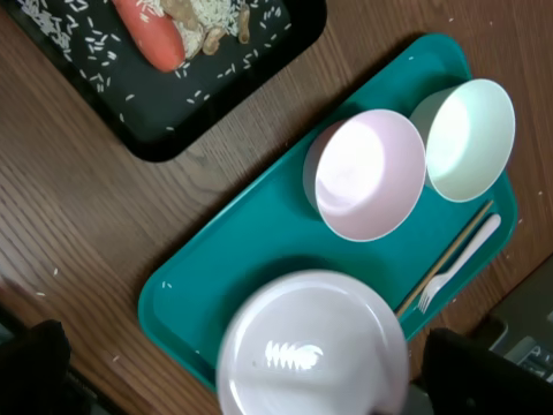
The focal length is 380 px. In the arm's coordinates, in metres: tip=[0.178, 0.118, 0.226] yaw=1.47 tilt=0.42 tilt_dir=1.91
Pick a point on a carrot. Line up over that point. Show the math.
Carrot: at (157, 38)
Spot straight below the gripper: (137, 173)
Error right in the image ≈ 0.017 m
Error up in the image ≈ 0.099 m
Image right, in the arm's axes = (cos(yaw), sin(yaw)) = (cos(1.47), sin(1.47)) = (0.101, 0.995)
Image up, in the arm's axes = (-sin(yaw), cos(yaw)) = (-0.995, 0.101)
Move = error right · image right + error up · image up = 0.017 · (0.101, 0.995) + 0.099 · (-0.995, 0.101) = (-0.097, 0.027) m
Target = tip + move = (0.178, 0.118) + (-0.097, 0.027) = (0.081, 0.145) m
Distance to move = √((-0.097)² + 0.027²) = 0.101 m
Lined up before the move (within 0.02 m)? 0.101 ≥ 0.02, so no
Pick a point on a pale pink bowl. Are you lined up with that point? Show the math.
Pale pink bowl: at (364, 163)
Spot straight below the gripper: (137, 173)
Error right in the image ≈ 0.214 m
Error up in the image ≈ 0.000 m
Image right, in the arm's axes = (cos(yaw), sin(yaw)) = (cos(1.47), sin(1.47)) = (0.101, 0.995)
Image up, in the arm's axes = (-sin(yaw), cos(yaw)) = (-0.995, 0.101)
Move = error right · image right + error up · image up = 0.214 · (0.101, 0.995) + 0.000 · (-0.995, 0.101) = (0.022, 0.213) m
Target = tip + move = (0.178, 0.118) + (0.022, 0.213) = (0.200, 0.331) m
Distance to move = √(0.022² + 0.213²) = 0.214 m
Lined up (within 0.02 m)? 0.214 ≥ 0.02, so no
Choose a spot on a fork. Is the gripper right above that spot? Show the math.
Fork: at (441, 278)
Spot straight below the gripper: (137, 173)
Error right in the image ≈ 0.356 m
Error up in the image ≈ -0.154 m
Image right, in the arm's axes = (cos(yaw), sin(yaw)) = (cos(1.47), sin(1.47)) = (0.101, 0.995)
Image up, in the arm's axes = (-sin(yaw), cos(yaw)) = (-0.995, 0.101)
Move = error right · image right + error up · image up = 0.356 · (0.101, 0.995) + (-0.154) · (-0.995, 0.101) = (0.189, 0.339) m
Target = tip + move = (0.178, 0.118) + (0.189, 0.339) = (0.367, 0.457) m
Distance to move = √(0.189² + 0.339²) = 0.388 m
Lined up (within 0.02 m)? 0.388 ≥ 0.02, so no
